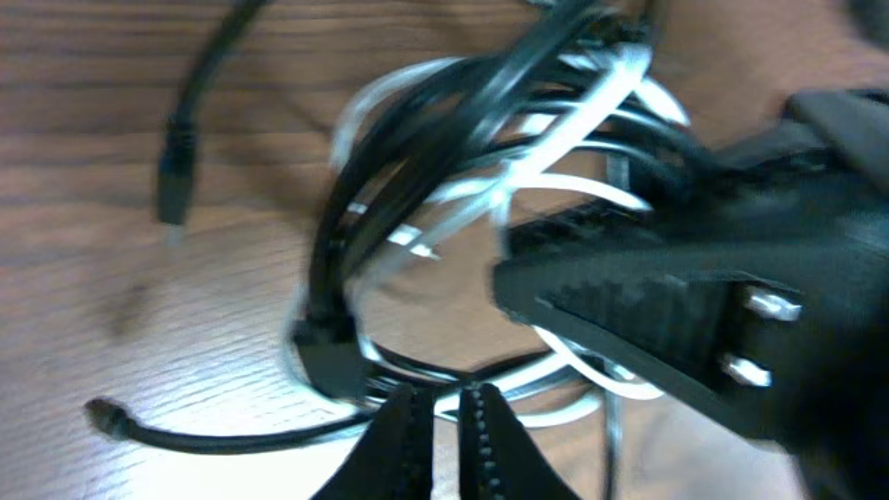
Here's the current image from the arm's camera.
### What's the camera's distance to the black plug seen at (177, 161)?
7.1 in

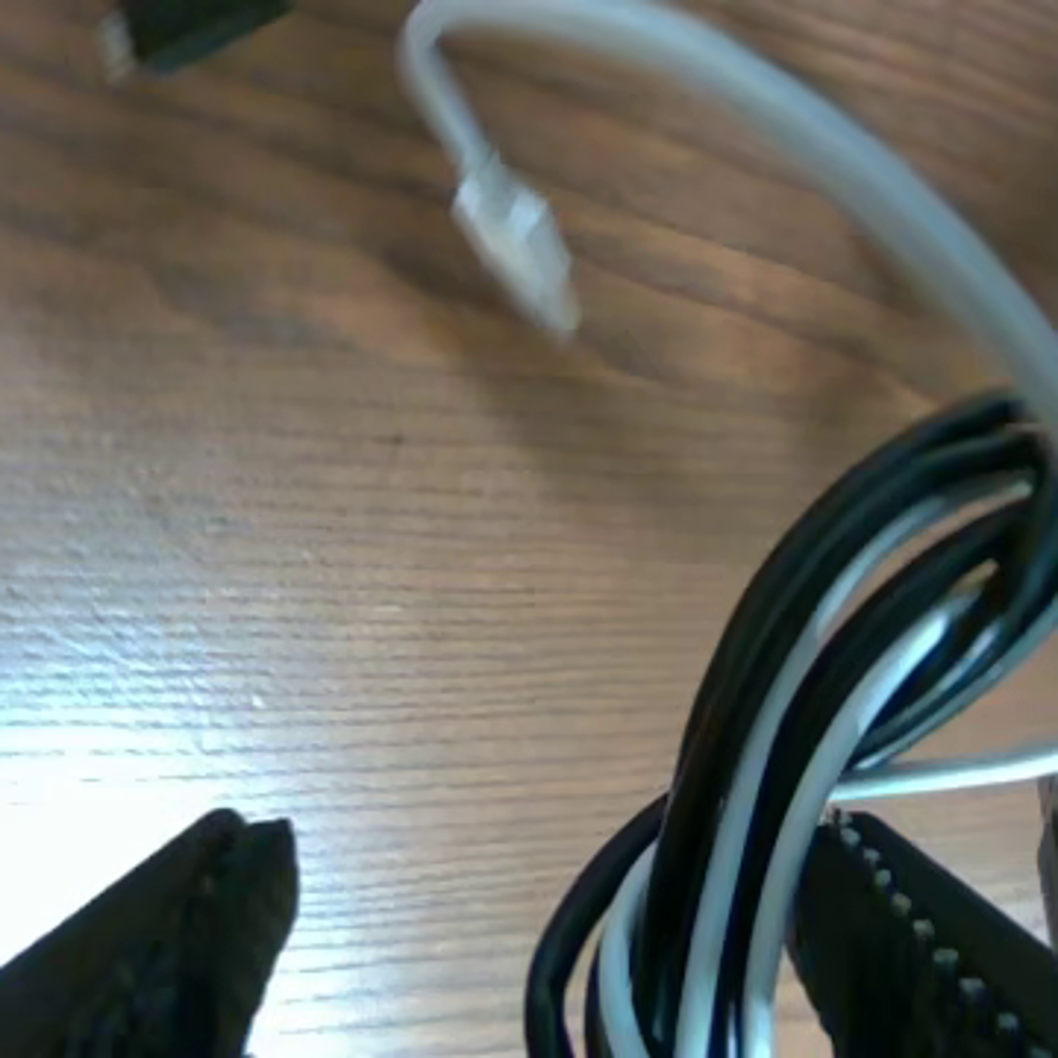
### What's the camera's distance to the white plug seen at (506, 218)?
7.9 in

